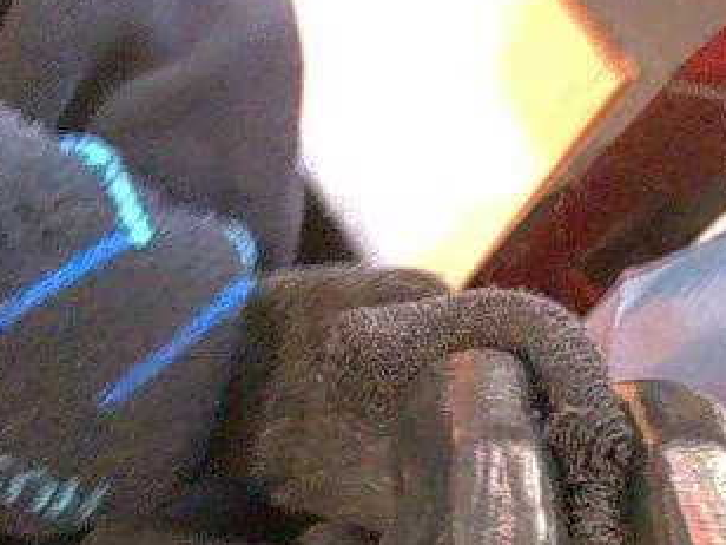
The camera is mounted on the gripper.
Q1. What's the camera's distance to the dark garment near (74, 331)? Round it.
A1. 12 centimeters from the camera.

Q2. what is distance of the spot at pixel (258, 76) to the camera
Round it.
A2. It's 15 centimeters away.

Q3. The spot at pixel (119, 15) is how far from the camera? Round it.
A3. Around 14 centimeters.

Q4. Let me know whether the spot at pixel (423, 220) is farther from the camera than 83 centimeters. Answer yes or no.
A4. No

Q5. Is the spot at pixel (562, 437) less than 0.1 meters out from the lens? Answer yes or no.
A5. Yes

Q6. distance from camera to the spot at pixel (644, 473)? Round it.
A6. The depth is 7 centimeters.

